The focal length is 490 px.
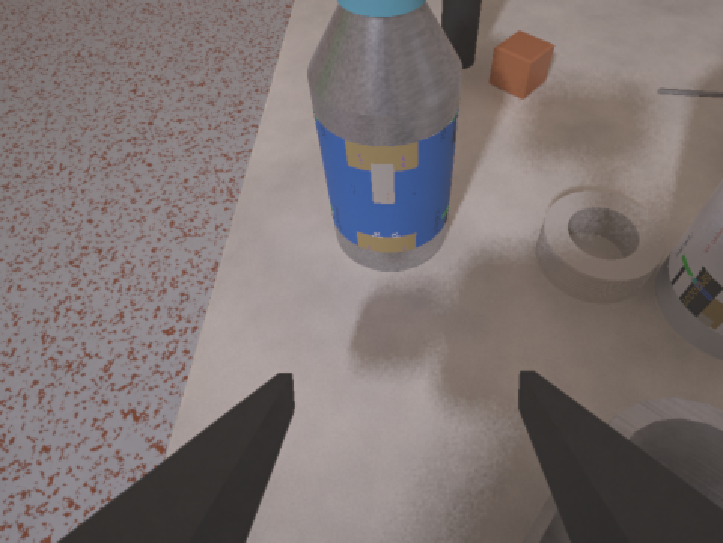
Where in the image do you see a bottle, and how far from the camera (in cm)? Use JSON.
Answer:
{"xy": [387, 128], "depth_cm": 16.7}

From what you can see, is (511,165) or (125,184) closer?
(511,165)

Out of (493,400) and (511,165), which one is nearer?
(493,400)

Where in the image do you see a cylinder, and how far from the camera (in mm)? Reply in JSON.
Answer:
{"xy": [461, 27], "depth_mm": 306}

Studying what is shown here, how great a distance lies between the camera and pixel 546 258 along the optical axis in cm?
22.0

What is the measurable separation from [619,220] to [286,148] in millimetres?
188

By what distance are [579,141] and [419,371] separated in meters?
0.18

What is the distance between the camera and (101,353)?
38.96 inches

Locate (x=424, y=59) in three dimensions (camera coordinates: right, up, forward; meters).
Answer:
(0.021, 0.070, 0.159)

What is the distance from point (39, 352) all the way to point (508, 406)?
1.06m

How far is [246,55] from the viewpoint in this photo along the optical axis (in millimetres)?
1595

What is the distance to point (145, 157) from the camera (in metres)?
1.33

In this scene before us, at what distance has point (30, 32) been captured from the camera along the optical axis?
1.75m

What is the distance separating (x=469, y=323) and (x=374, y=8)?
0.13m

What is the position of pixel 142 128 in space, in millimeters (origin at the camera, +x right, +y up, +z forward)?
(-599, 392, 1401)

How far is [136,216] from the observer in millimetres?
1203

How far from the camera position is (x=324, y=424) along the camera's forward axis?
0.635 ft

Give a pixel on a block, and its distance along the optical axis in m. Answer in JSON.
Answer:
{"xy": [520, 64], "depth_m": 0.290}

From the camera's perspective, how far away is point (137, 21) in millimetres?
1759

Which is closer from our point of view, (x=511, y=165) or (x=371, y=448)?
(x=371, y=448)
